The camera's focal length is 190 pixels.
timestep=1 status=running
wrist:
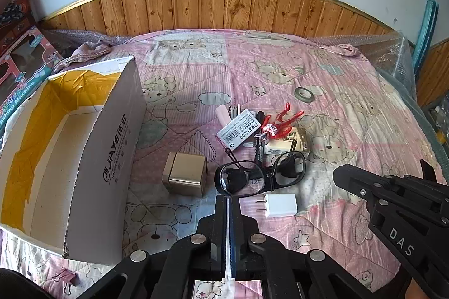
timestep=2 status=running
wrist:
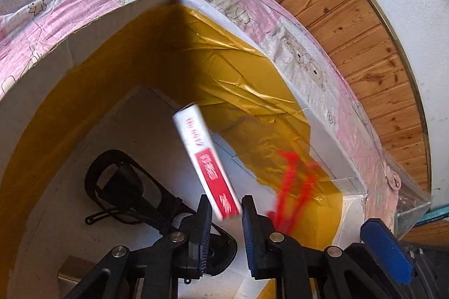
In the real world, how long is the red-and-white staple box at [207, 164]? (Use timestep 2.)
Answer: 6.0 centimeters
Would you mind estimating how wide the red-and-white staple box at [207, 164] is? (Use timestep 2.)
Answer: 1.3 centimeters
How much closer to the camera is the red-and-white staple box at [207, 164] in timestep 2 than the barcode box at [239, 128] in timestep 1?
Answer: 21.3 centimeters
